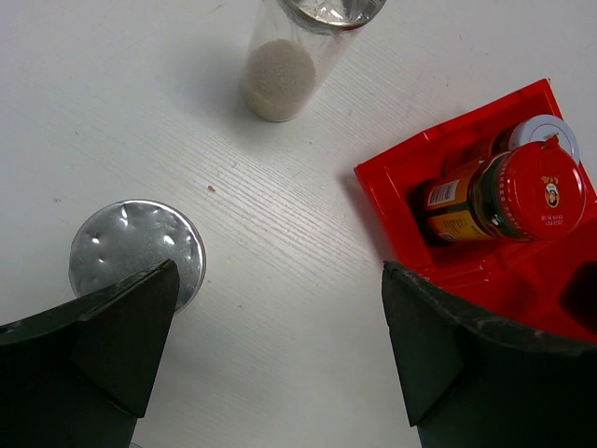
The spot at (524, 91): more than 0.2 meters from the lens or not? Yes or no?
yes
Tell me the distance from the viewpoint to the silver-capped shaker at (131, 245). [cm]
15.9 centimeters
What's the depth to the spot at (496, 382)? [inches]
2.5 inches
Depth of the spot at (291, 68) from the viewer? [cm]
24.2 centimeters
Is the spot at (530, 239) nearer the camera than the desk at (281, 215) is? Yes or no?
yes
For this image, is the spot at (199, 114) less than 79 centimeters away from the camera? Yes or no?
yes
